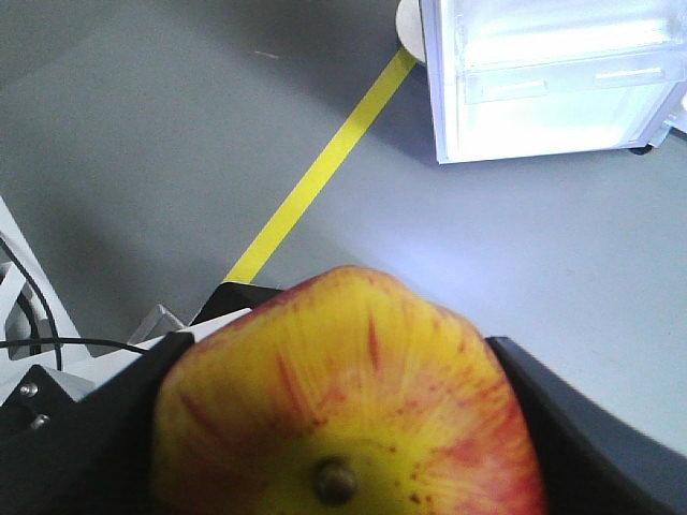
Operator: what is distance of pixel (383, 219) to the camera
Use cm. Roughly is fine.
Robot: 112 cm
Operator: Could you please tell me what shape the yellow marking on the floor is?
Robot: A long, straight strip
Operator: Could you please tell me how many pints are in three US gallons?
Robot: There are 24 US pints in three US gallons.
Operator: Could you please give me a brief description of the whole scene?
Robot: A red and yellow fruit that looks like an apple fills the lower part of the view, between dark gripper parts. Behind it is a smooth grey floor crossed by a straight yellow line. A bright white, box-like unit stands at the upper right, and some black cables are visible at the left edge.
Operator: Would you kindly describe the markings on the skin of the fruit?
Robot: Red streaks and blotches over yellow
